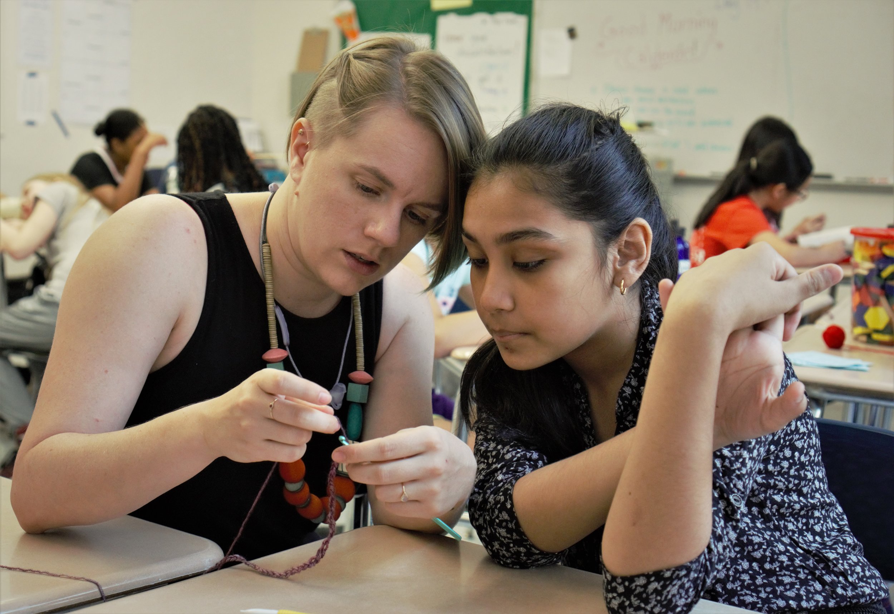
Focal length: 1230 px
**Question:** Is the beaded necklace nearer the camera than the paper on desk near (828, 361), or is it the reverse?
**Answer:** The beaded necklace

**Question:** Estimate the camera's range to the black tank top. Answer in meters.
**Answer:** Approx. 1.19m

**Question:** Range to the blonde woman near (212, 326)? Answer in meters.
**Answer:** Approx. 1.18m

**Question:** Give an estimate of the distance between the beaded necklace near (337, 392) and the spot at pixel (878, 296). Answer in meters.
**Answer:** Approx. 1.05m

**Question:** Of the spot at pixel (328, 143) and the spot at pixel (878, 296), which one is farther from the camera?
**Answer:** The spot at pixel (878, 296)

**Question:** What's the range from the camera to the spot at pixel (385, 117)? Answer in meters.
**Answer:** Approx. 1.14m

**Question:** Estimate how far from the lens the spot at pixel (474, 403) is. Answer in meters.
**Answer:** Approx. 1.24m

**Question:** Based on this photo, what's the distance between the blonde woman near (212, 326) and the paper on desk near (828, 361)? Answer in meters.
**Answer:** Approx. 1.00m

